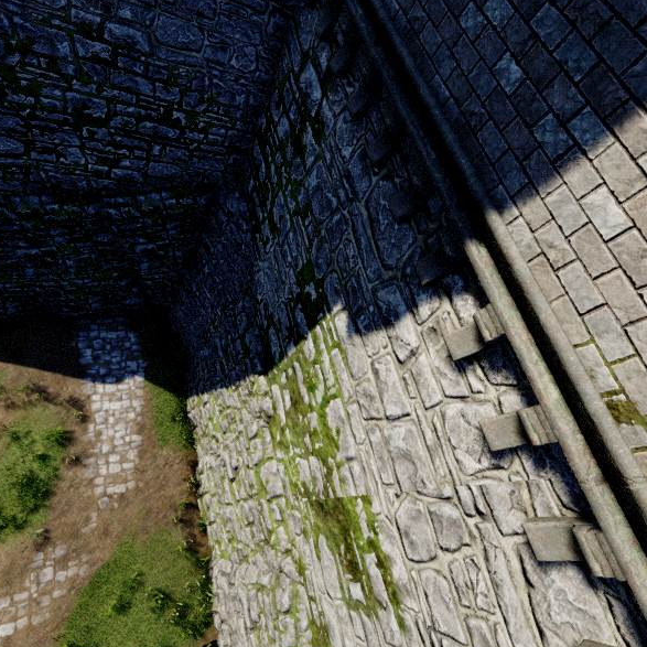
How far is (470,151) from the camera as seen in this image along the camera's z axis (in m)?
3.38

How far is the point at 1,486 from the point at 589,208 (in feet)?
49.1

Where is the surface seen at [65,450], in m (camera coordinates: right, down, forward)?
(-8.42, 4.13, 11.46)

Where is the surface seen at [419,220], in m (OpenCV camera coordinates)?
(1.26, -1.35, 4.63)

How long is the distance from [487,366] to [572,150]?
217 cm

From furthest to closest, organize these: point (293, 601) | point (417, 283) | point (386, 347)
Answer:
point (293, 601)
point (386, 347)
point (417, 283)

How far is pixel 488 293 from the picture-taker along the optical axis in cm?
337

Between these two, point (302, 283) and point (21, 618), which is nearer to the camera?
point (302, 283)

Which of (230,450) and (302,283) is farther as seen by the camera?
(230,450)

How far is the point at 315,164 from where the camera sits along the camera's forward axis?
683 cm

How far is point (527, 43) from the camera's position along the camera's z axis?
2.87 m

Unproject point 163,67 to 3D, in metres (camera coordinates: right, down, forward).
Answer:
(-3.45, -5.52, 7.56)

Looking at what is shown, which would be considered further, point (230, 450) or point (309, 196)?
point (230, 450)

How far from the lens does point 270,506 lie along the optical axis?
30.1 ft

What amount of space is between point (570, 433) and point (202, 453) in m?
12.4

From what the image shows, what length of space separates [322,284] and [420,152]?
3298mm

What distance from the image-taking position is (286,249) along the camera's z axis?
8.20 m

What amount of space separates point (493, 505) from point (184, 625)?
38.7ft

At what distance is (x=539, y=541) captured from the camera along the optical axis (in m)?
3.33

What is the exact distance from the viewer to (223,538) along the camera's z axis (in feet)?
37.2

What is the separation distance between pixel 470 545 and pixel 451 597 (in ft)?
2.98

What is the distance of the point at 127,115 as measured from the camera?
27.1 feet

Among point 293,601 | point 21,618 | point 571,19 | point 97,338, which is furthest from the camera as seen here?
point 97,338
